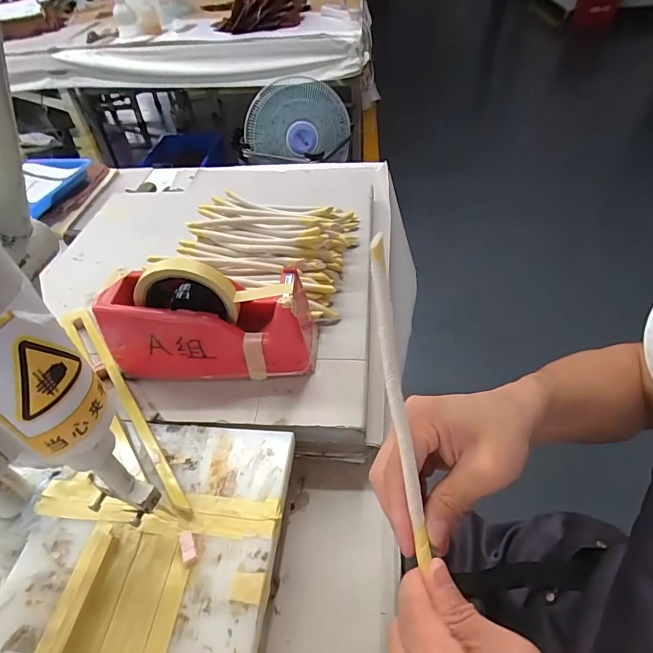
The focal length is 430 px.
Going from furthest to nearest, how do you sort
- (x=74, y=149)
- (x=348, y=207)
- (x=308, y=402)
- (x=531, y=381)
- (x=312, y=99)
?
1. (x=74, y=149)
2. (x=312, y=99)
3. (x=348, y=207)
4. (x=308, y=402)
5. (x=531, y=381)

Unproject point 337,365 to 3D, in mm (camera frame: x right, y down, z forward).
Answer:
(12, 41, 449)

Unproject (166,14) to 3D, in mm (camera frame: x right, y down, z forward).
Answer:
(-715, -1393, 1942)

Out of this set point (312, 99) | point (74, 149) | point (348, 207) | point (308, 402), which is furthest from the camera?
point (74, 149)

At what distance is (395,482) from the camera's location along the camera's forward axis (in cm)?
27.2

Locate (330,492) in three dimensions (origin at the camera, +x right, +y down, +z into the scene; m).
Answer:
(0.004, 0.162, 0.423)

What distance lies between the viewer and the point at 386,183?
759mm

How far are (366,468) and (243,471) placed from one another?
127mm

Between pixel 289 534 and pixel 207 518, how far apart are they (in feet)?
0.283

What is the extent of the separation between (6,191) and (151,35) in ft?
5.863

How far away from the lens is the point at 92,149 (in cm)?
182.2

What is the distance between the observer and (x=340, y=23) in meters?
1.660

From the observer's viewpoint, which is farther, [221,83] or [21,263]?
[221,83]

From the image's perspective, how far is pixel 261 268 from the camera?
1.654 ft

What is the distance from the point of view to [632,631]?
0.264 metres

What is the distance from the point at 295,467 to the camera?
0.440 metres

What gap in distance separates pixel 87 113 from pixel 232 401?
1.883 metres

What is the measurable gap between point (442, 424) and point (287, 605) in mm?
214

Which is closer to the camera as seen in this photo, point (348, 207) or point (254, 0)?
point (348, 207)

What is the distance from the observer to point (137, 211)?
26.56 inches

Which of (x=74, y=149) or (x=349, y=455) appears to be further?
(x=74, y=149)

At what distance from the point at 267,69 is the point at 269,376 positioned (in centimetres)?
157.6

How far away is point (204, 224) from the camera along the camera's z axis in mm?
555
